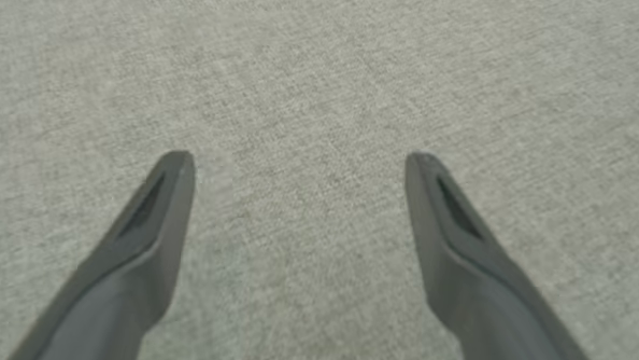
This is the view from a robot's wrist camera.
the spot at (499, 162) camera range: 14.2cm
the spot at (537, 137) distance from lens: 15.0cm
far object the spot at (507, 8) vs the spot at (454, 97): the spot at (507, 8)
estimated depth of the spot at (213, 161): 13.5cm
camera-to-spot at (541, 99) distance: 16.0cm
